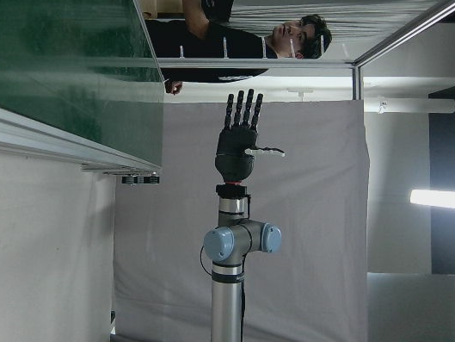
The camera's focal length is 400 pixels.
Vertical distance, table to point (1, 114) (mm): 0
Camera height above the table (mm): 111
